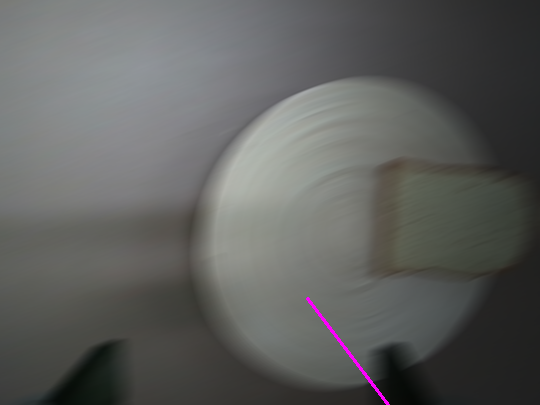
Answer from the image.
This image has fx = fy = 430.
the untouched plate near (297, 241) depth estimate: 42.8 cm
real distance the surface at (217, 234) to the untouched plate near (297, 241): 8.6 cm
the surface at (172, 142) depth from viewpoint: 40.0 cm
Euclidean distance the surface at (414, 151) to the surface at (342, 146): 7.4 cm
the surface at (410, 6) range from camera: 42.1 cm
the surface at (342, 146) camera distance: 41.5 cm
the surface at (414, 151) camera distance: 42.5 cm
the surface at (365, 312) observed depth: 45.1 cm
